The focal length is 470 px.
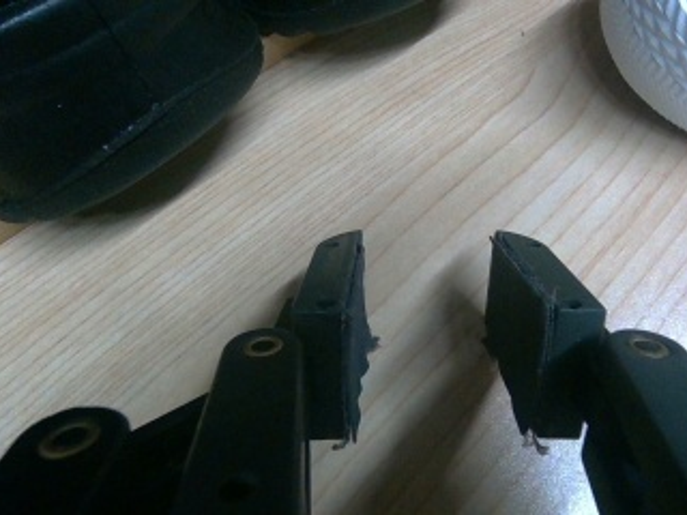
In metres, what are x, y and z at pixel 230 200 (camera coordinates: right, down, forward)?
(-0.030, -0.015, 0.128)

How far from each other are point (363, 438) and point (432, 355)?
0.078 ft

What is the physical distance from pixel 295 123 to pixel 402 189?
0.128 ft

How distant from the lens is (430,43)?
0.150 m

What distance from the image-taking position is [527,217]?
0.390 feet

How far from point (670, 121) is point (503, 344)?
0.301ft

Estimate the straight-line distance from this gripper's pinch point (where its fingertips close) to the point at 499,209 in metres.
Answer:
0.031

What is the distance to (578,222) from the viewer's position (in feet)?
0.385

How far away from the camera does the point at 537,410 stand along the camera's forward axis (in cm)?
7.0

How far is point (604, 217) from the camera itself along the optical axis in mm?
117

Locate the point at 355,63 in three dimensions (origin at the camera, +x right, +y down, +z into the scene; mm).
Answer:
(4, -62, 148)

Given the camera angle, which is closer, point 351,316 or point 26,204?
point 351,316

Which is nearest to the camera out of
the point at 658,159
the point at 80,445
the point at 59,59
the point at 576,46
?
the point at 80,445

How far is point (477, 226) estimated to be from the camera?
11.9 centimetres

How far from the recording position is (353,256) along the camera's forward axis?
0.286 feet

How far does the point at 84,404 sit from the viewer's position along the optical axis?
0.354ft

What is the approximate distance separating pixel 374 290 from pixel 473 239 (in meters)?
0.029

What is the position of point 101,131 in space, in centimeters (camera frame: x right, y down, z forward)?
(-4.7, -2.5, 9.5)

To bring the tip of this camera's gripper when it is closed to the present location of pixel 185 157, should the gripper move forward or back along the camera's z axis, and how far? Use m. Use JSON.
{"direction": "forward", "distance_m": 0.024}

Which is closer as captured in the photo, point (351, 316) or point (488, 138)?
point (351, 316)

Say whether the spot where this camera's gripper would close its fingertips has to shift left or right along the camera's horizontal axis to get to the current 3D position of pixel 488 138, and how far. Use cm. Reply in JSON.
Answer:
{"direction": "right", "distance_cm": 2.2}

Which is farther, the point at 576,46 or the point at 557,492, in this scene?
the point at 576,46

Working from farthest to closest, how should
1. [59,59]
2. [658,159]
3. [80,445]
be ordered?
[658,159]
[59,59]
[80,445]

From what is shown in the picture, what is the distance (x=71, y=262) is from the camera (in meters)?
0.124

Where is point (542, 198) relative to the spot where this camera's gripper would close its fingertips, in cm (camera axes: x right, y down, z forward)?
(3.4, -2.3, 0.9)

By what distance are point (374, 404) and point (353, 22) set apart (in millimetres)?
99

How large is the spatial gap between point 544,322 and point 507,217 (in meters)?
0.058
